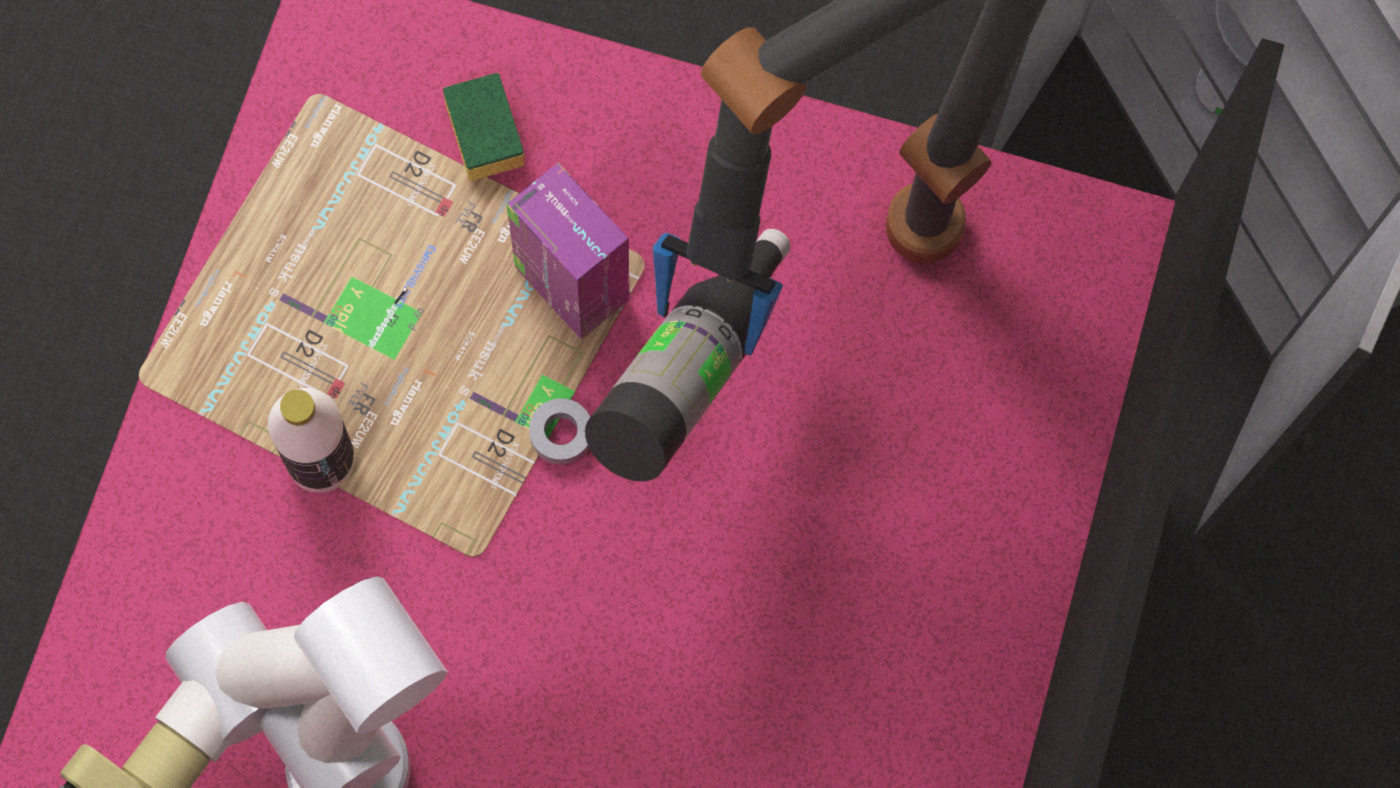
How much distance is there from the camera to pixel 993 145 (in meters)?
3.293

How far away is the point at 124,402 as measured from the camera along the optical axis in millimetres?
3298

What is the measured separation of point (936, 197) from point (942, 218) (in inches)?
2.35

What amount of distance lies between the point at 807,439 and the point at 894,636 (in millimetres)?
207

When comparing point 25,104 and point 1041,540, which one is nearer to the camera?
point 1041,540

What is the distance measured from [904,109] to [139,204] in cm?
100.6

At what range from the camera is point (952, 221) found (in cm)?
251.9

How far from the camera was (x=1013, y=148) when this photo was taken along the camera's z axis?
342.4 cm

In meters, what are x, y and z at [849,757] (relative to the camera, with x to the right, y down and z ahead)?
(0.138, 0.335, 2.403)

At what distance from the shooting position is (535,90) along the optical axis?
258.6 centimetres

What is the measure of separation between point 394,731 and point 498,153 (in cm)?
56.8

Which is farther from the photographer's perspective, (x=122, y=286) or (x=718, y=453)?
(x=122, y=286)

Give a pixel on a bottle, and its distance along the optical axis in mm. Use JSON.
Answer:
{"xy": [678, 372], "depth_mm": 2204}

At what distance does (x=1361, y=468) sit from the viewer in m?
3.310

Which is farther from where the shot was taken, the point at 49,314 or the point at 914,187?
the point at 49,314

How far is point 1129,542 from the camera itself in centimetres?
212.1

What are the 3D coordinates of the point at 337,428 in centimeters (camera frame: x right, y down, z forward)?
(-32.6, 3.1, 234.5)

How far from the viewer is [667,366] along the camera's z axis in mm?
2205
